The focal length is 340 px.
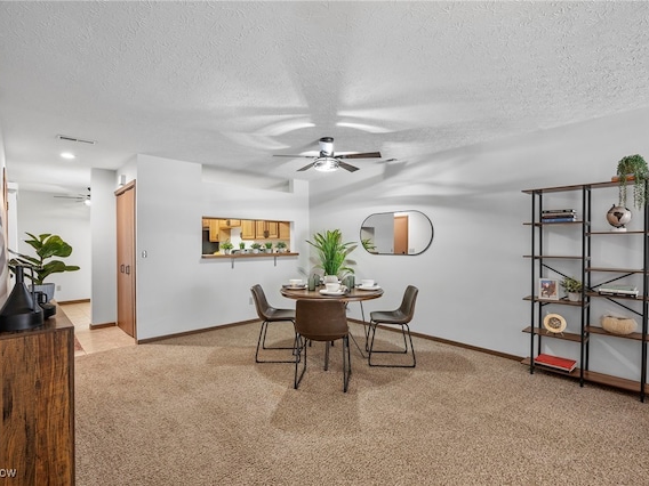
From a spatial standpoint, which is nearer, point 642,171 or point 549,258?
point 642,171

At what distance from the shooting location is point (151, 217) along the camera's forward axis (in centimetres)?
440

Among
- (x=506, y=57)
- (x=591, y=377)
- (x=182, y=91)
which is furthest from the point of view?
(x=591, y=377)

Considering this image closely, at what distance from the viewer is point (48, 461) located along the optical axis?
1.50 metres

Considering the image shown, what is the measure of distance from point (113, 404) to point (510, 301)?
397 centimetres

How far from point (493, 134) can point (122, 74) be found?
11.5ft

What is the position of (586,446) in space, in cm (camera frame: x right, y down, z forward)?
(167, 130, 221)

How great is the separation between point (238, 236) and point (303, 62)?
17.9 ft

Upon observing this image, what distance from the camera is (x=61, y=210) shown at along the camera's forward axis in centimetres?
720

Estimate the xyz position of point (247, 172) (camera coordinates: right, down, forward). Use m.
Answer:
(-1.28, -1.16, 5.62)

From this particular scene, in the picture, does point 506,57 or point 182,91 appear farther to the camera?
point 182,91

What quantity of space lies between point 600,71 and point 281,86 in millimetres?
2219

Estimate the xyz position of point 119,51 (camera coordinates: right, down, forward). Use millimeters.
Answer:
(-1241, -1156, 2039)

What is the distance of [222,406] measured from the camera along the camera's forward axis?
266 centimetres

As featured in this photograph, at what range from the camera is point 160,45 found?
6.48 feet

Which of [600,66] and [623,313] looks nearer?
[600,66]

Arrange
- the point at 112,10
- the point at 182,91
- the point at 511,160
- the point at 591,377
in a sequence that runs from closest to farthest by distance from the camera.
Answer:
the point at 112,10
the point at 182,91
the point at 591,377
the point at 511,160

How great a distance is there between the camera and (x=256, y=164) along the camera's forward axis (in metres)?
5.00

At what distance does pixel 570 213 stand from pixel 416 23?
2.46 metres

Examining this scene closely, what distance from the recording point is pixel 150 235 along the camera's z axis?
4.39 meters

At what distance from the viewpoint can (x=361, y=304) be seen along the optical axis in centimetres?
525

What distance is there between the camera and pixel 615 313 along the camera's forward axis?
316 centimetres

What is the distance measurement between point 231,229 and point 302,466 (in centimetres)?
591
